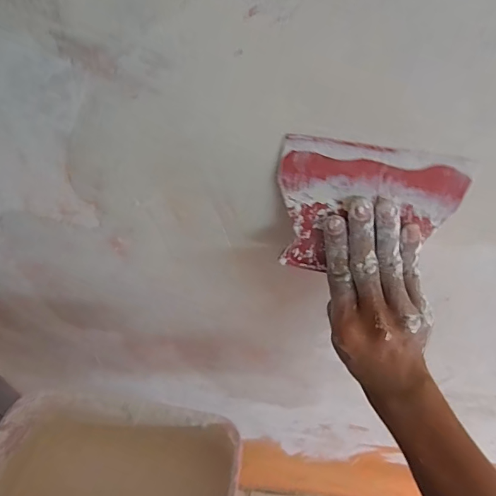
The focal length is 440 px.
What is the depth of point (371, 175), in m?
0.302
